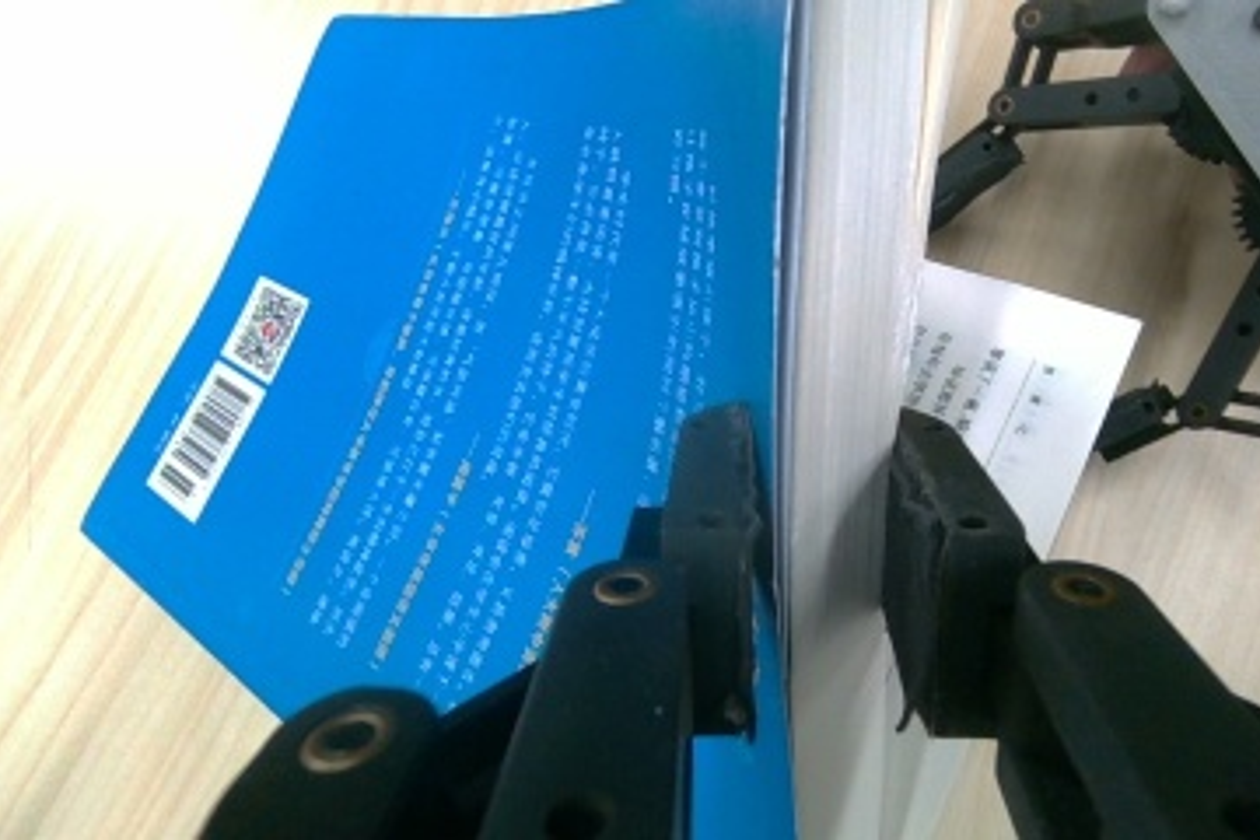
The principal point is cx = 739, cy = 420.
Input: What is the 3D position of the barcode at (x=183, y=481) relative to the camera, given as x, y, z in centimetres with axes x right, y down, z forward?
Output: (-18.1, 2.0, 24.5)
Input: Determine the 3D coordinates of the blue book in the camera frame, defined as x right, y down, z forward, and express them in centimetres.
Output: (-9.1, -0.9, 21.9)
